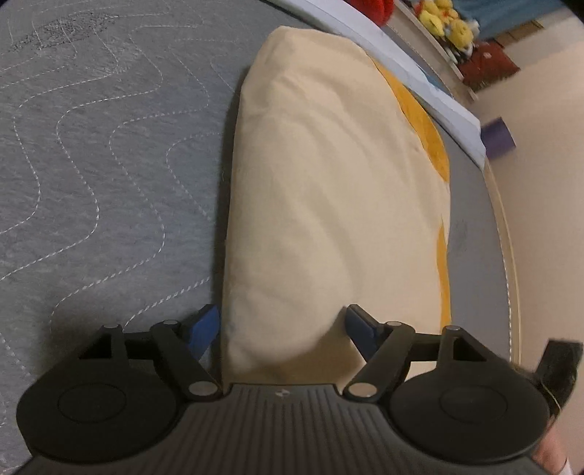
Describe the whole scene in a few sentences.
A pale, smooth-looking item with mustard-yellow along one side rests on a dark grey surface stitched with wavy quilting lines. Black gripper fingers reach in from the bottom edge. At the upper right are a pale curved surface, small red and yellow items and some dark, blurry shapes.
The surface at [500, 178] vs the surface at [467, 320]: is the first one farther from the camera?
yes
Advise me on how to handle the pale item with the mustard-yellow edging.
Grip it gently by its sides so that its smooth surface isn't scratched or creased.
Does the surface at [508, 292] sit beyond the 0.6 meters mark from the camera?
yes
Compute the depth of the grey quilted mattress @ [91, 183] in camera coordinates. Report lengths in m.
0.159 meters
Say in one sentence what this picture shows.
A pale greenish-grey item with mustard-yellow edging lies on a grey quilted surface, with a black gripper at the bottom of the view.
